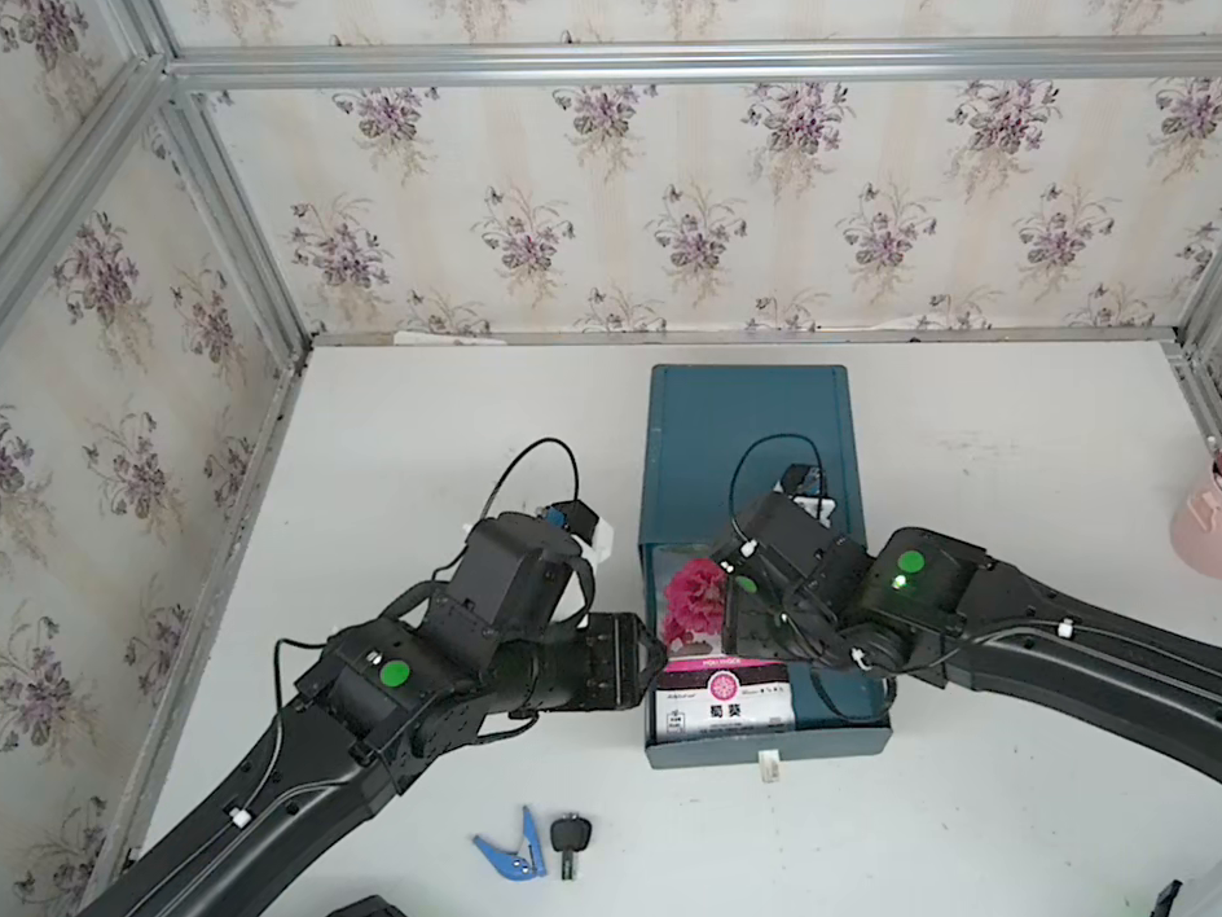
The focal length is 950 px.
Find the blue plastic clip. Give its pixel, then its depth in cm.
(527, 863), 80.1 cm
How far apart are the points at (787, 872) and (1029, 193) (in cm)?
79.1
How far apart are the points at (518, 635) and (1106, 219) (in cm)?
92.1
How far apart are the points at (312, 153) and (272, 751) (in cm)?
77.6
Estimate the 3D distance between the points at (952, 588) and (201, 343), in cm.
89.9
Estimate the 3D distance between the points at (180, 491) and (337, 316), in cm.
31.3
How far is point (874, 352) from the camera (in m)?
1.24
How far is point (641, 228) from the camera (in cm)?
114.6
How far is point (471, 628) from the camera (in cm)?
54.8
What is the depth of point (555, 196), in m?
1.11
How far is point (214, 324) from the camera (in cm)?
108.9
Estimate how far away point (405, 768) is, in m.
0.50
